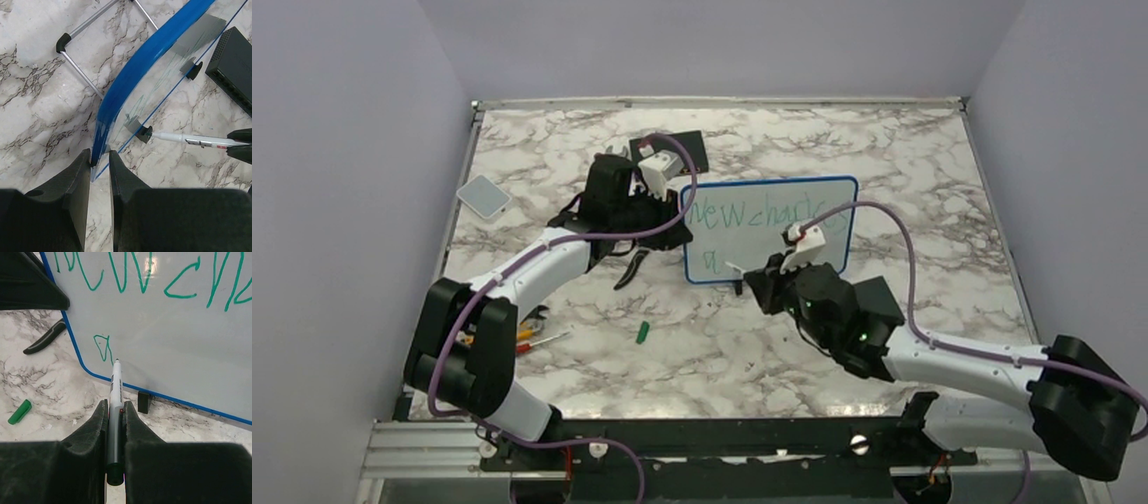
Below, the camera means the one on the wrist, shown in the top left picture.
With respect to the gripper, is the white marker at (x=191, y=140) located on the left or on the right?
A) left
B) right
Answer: B
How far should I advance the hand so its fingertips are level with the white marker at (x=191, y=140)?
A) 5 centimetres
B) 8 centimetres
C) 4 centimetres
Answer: C
